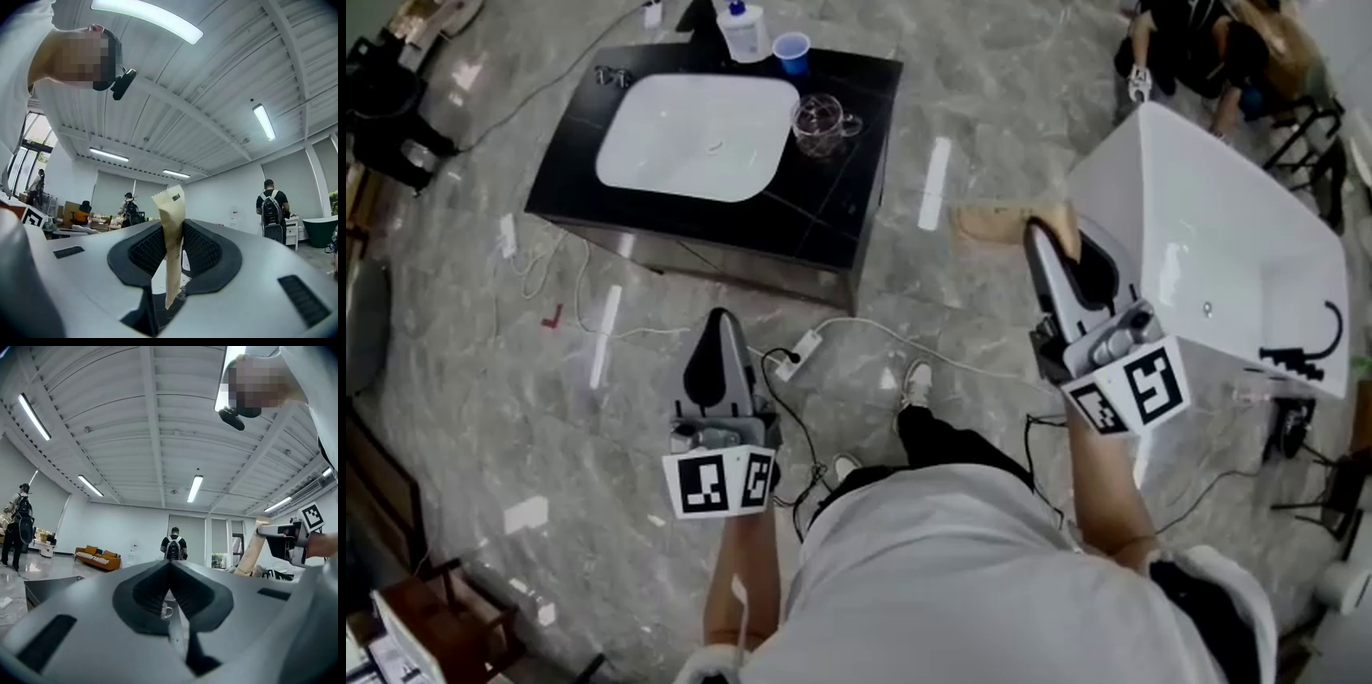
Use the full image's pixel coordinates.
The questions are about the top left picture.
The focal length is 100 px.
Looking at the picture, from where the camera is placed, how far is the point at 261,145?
2.20 metres

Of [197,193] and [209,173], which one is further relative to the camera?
[197,193]

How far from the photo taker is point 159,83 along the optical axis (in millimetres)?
1253

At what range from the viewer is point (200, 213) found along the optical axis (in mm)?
4091

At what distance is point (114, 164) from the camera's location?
4.11m

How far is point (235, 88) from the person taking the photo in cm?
111.5

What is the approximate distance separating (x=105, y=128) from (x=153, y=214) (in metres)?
4.04

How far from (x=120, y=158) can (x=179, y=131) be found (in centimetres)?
188.9

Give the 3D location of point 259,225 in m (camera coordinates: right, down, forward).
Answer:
(2.617, 1.679, 2.020)

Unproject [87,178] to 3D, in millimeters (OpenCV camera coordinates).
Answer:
(-3381, 384, 3541)

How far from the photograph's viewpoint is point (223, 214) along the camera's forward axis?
10.393ft

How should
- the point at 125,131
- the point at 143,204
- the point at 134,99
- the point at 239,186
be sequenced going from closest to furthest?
the point at 134,99, the point at 125,131, the point at 239,186, the point at 143,204

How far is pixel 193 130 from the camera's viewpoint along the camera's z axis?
2122 mm

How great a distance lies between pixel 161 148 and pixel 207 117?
153.5cm

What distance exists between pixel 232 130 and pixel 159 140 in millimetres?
1789

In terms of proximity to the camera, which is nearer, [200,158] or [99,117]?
[99,117]

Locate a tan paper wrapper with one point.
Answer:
(171,225)

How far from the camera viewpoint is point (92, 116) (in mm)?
1809
